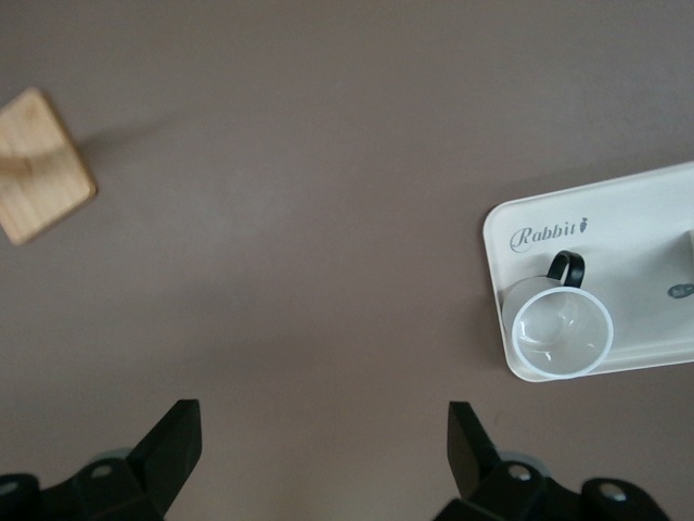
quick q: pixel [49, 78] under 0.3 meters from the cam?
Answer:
no
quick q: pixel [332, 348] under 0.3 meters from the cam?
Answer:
no
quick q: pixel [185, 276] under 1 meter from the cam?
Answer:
yes
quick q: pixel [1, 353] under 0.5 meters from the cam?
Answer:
no
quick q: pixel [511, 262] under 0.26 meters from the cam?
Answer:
no
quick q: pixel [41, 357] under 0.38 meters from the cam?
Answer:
no
